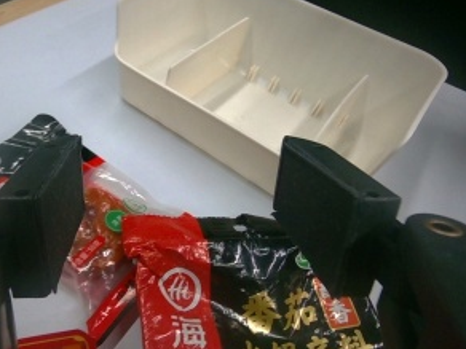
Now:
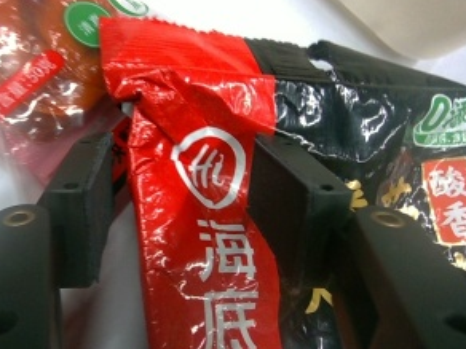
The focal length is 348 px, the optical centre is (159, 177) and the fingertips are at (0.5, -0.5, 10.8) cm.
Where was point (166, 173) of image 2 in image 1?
[155, 292]
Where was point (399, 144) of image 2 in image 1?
[290, 268]
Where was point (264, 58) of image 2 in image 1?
[206, 228]
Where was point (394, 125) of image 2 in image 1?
[283, 257]
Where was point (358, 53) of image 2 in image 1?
[265, 219]
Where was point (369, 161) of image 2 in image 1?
[268, 278]
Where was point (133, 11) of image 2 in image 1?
[138, 211]
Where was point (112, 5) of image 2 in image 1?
[127, 209]
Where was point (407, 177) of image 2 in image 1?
[303, 287]
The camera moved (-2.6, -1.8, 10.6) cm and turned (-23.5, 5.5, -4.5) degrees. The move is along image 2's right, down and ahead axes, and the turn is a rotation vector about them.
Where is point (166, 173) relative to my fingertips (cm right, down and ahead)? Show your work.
In image 1: (155, 292)
Lens distortion: small
Corrected for the turn = (155, 292) rotated by (23.5, -5.5, 4.5) degrees = (119, 144)
Parallax in x = 119 - 166 = -47 px
Pixels from centre = 119 - 159 = -40 px
Depth = (focal length * move right - pixels from centre * move ahead) / parallax = (348 * (-2.6) - (-40) * 10.6) / (-47) = (-904.8 - (-424)) / (-47) = -480.8 / (-47) = 10.2 cm
Right of the camera = (x - centre x) * depth / focal length = (166 - 159) * 10.2 / 348 = 0.2 cm
Down from the camera = (y - centre y) * depth / focal length = (173 - 177) * 10.2 / 348 = -0.1 cm
From the fingertips = (right, down, depth) - fingertips = (0.2, -0.1, 10.2) - (0.5, -0.5, 10.8) = (-0.3, 0.4, -0.6) cm
Between the fingers? yes
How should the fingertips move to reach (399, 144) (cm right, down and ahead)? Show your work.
In image 1: (290, 268)
Lens distortion: small
Corrected for the turn = (290, 268) rotated by (23.5, -5.5, 4.5) degrees = (248, 131)
Parallax in x = 248 - 399 = -151 px
Pixels from centre = 248 - 159 = 89 px
Depth = (focal length * move right - pixels from centre * move ahead) / parallax = (348 * (-2.6) - 89 * 10.6) / (-151) = (-904.8 - 943.4) / (-151) = -1848.2 / (-151) = 12.2 cm
Right of the camera = (x - centre x) * depth / focal length = (399 - 159) * 12.2 / 348 = 8.4 cm
Down from the camera = (y - centre y) * depth / focal length = (144 - 177) * 12.2 / 348 = -1.2 cm
From the fingertips = (right, down, depth) - fingertips = (8.4, -1.2, 12.2) - (0.5, -0.5, 10.8) = (7.9, -0.7, 1.4) cm
Between the fingers? no
